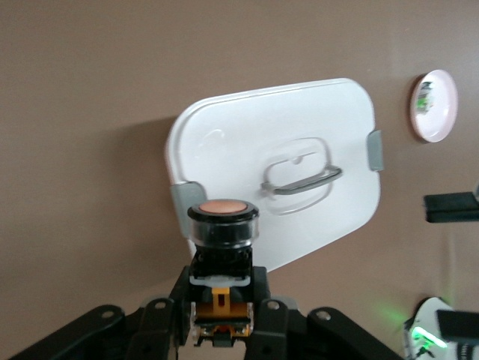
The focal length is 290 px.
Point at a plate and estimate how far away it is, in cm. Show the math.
Location: (432, 105)
Endpoints: (434, 70), (434, 142)
Apparent size = 142 - 70 = 72 px
True size ~ 18.3 cm
Depth = focal length * true size / apparent size = 290 * 18.3 / 72 = 73.7 cm
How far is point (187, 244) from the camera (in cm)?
49.5
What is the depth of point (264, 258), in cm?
39.0
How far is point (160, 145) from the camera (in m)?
0.456
